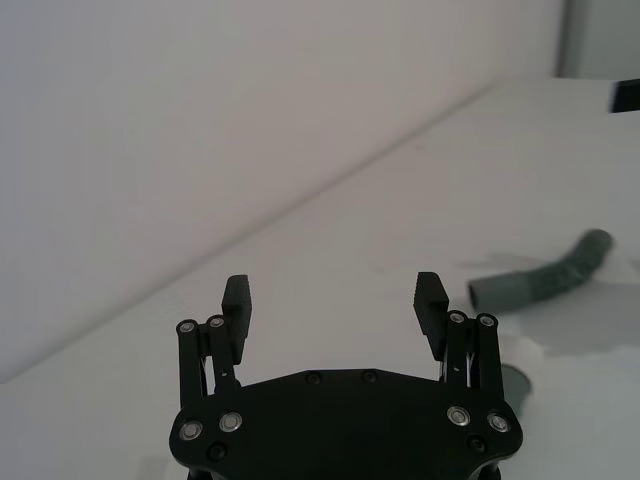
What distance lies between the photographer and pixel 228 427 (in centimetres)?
8.9

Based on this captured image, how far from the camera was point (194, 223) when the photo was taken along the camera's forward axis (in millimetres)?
357

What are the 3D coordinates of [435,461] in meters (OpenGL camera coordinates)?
(0.024, -0.046, -0.082)

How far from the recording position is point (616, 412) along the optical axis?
22.4 centimetres

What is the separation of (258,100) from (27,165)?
189mm

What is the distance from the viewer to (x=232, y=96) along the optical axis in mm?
338

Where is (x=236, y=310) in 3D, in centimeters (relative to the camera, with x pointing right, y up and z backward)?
(-2.9, -2.4, -13.9)

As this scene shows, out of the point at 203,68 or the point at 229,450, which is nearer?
the point at 229,450

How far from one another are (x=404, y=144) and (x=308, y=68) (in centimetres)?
23.6

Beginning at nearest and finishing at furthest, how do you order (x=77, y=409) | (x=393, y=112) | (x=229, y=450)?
(x=229, y=450), (x=77, y=409), (x=393, y=112)

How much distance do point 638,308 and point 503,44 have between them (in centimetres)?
56.2

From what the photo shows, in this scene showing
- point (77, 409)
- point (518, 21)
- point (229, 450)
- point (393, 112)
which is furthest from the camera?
point (518, 21)

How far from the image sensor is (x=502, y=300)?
10.75 inches

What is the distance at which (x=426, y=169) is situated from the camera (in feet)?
1.665

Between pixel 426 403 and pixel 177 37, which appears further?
pixel 177 37

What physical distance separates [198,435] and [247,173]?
31.8 cm

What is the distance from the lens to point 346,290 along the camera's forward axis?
322mm

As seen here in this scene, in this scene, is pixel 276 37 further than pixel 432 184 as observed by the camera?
No

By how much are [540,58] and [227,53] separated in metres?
0.736

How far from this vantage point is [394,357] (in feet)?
0.866

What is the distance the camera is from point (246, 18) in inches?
12.67

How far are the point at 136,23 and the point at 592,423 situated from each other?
1.243ft

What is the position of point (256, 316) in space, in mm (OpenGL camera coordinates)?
(-48, -58, -303)
